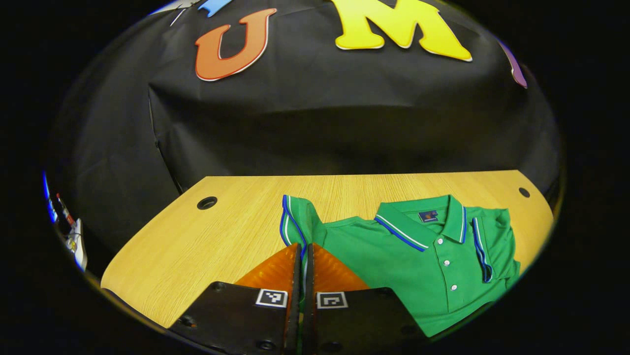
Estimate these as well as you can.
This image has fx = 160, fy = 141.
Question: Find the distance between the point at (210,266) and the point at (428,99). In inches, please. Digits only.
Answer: 25.0

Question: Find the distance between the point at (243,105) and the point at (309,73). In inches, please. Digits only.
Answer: 8.5

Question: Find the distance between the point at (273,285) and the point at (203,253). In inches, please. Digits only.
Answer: 9.1

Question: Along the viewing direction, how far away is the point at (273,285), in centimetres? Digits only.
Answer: 6.9

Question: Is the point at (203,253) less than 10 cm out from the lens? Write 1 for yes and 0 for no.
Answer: 0

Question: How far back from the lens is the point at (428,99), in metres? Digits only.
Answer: 0.288

